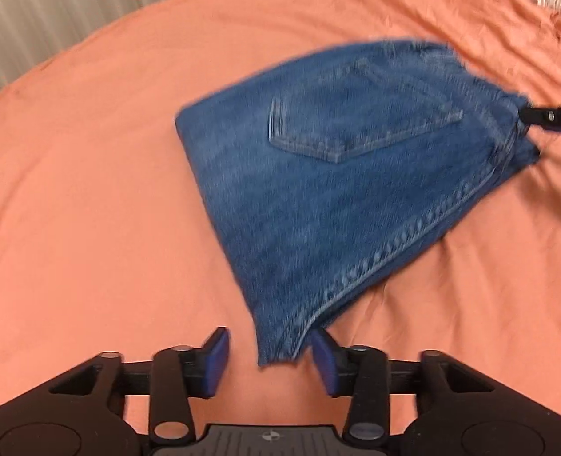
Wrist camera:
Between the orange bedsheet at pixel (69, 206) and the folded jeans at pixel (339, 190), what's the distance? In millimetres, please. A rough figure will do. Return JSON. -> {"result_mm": 269}
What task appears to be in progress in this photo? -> A robot appears to be folding or arranging a denim garment.
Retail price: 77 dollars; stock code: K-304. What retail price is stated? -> 77 dollars
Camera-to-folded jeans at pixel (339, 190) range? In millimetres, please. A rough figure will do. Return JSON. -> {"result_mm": 224}
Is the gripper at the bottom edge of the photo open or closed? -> The gripper is open.
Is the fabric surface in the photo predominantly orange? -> Yes, it is.
